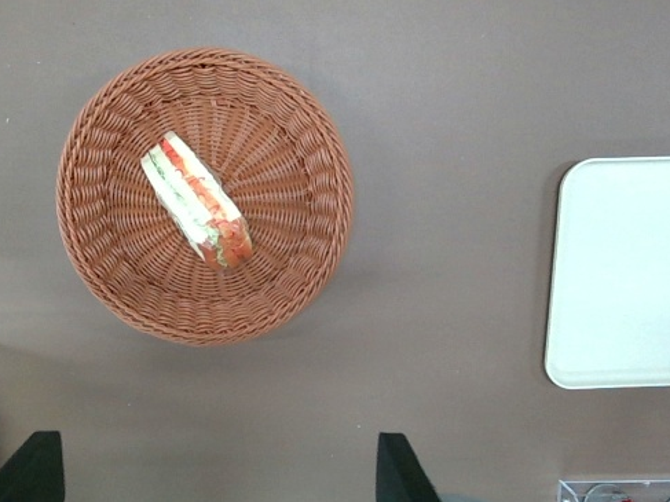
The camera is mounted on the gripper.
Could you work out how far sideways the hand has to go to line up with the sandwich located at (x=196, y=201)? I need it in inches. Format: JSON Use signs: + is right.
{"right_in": -1.8}
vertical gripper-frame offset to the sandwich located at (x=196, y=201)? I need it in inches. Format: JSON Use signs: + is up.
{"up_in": 2.4}
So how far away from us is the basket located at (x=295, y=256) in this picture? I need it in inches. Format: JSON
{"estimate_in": 22.7}
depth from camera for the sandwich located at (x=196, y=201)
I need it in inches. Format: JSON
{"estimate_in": 18.8}
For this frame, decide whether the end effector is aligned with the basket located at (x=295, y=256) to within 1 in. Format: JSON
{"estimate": false}
